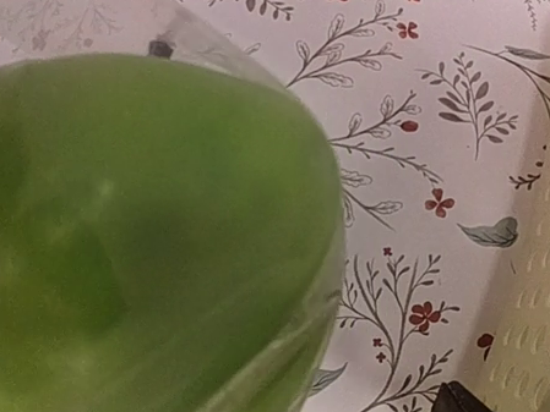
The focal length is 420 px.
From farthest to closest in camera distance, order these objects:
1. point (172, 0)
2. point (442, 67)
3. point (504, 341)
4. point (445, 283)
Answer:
point (172, 0) → point (442, 67) → point (445, 283) → point (504, 341)

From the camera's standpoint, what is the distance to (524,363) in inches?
4.25

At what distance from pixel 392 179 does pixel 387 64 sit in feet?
0.196

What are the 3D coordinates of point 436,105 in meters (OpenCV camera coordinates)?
(0.076, -0.047, 0.184)

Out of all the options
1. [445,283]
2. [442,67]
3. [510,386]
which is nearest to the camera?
[510,386]

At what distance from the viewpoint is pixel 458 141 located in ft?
0.585

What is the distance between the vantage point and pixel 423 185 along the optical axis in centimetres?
17.7

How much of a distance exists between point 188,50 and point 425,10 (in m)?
0.138

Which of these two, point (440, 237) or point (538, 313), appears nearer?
point (538, 313)

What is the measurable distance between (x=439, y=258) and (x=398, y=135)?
59mm

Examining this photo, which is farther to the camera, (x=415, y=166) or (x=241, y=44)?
(x=241, y=44)

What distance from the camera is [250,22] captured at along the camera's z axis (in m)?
0.215

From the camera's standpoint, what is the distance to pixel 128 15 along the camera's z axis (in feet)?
0.803

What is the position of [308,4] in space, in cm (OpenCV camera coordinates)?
(1.8, -11.1, 21.1)

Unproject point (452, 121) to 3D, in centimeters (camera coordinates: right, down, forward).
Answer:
(8.3, -3.9, 18.1)

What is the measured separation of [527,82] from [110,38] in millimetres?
248

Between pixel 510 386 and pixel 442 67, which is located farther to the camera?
pixel 442 67

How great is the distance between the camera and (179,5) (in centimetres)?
23.0

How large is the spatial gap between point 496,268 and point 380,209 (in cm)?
5.8

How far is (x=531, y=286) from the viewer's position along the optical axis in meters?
0.132

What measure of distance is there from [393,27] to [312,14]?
1.74 inches

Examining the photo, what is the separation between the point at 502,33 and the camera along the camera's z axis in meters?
0.185

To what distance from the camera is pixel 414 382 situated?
0.521 feet
